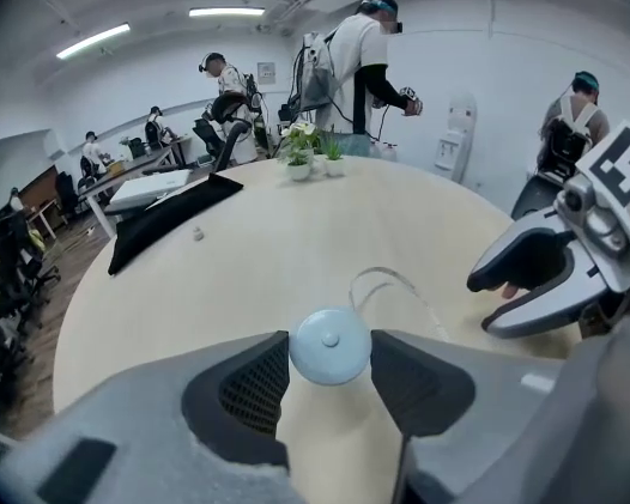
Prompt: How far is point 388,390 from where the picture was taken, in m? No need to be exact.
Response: Looks like 0.09 metres.

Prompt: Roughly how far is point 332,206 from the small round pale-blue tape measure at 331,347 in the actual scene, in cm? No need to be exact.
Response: Somewhere around 28 centimetres.

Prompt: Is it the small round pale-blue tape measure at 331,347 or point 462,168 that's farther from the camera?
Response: Farther: point 462,168

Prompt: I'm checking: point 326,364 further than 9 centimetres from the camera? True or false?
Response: True.

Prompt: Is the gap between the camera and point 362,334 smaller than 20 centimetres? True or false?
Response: True.

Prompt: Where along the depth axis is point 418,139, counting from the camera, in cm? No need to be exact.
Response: Roughly 196 centimetres from the viewpoint.

